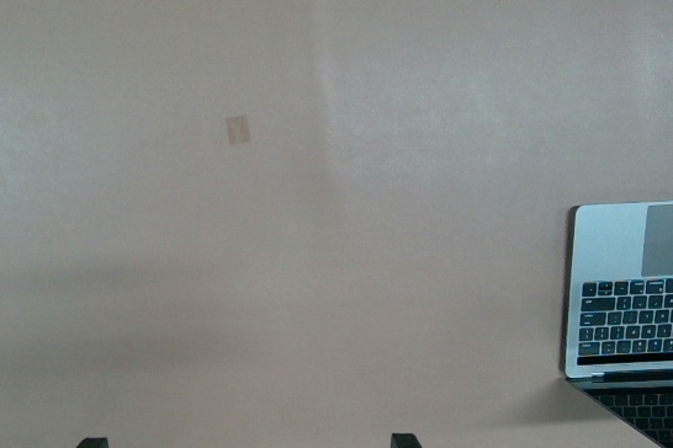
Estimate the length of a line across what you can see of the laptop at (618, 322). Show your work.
Actual size: about 23.5 cm
Edge pixels: (618, 204), (618, 415)
Size in pixels = 415 - 204 = 211 px
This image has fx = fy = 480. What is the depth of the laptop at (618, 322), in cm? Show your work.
Depth = focal length * actual size / size in pixels = 480 * 23.5 / 211 = 53.5 cm
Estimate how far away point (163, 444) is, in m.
0.590
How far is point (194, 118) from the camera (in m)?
0.520
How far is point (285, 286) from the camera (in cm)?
55.5
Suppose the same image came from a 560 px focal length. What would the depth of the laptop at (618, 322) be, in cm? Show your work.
Depth = focal length * actual size / size in pixels = 560 * 23.5 / 211 = 62.4 cm
